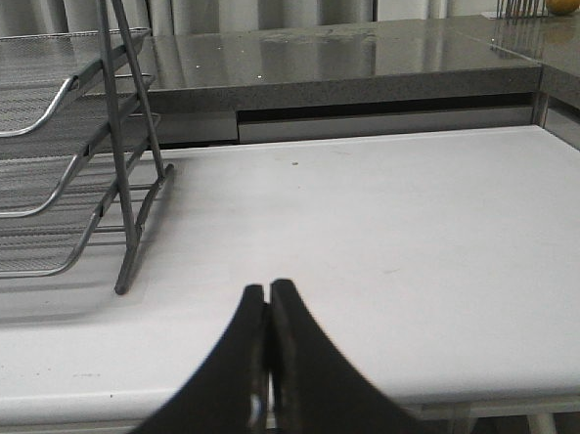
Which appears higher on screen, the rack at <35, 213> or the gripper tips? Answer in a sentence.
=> The rack at <35, 213> is higher in the shot.
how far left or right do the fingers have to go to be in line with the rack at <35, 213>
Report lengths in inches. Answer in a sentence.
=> Lining my fingers up with the rack at <35, 213> takes a sideways move of 7.0 inches left.
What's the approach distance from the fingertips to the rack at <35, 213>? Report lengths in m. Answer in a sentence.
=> The remaining forward travel before the fingers are even with the rack at <35, 213> is 0.237 meters.
